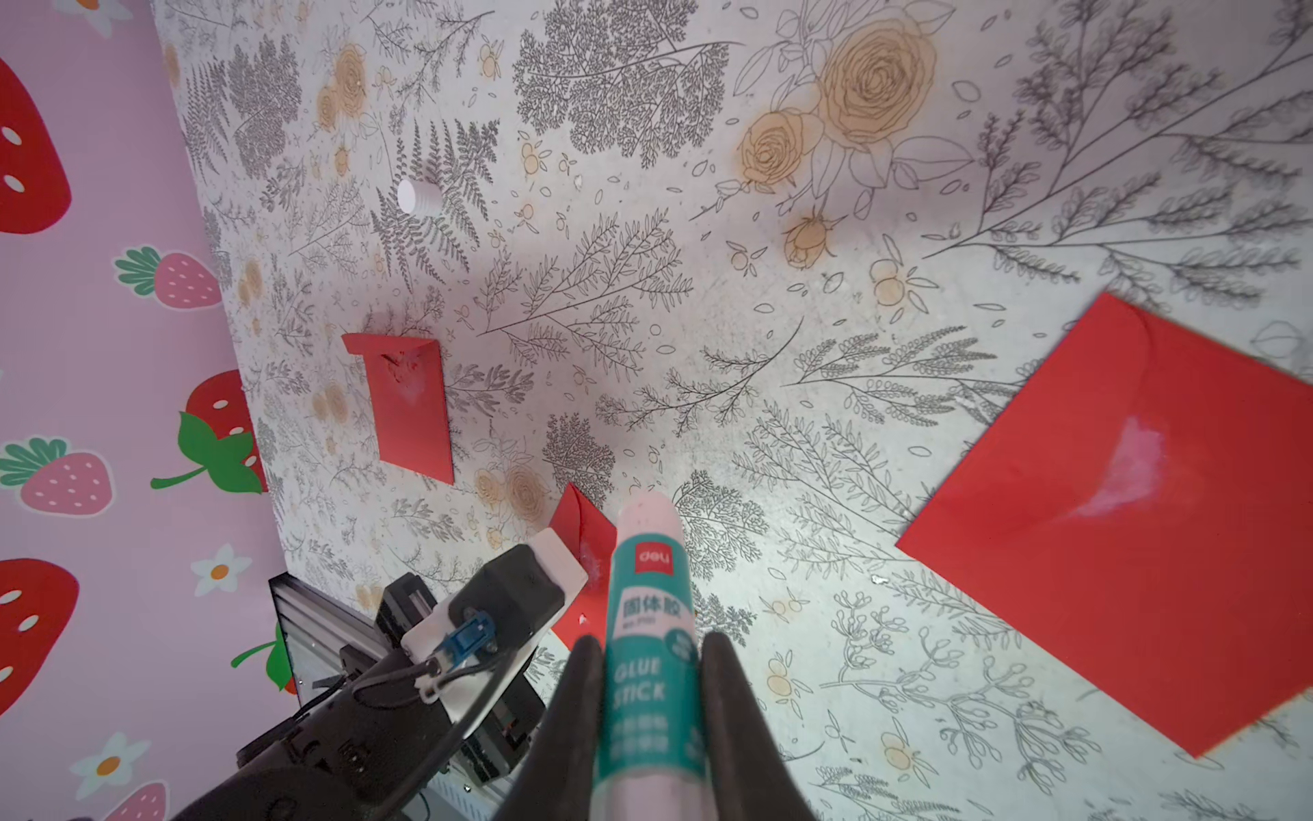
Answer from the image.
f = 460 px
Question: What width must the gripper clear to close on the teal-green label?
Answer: 16 millimeters.

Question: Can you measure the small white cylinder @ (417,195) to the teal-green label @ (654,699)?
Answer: 325 millimeters.

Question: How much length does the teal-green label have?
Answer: 42 millimeters.

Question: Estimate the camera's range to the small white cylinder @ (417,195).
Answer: 304 millimeters.

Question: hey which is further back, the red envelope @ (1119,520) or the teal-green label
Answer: The red envelope.

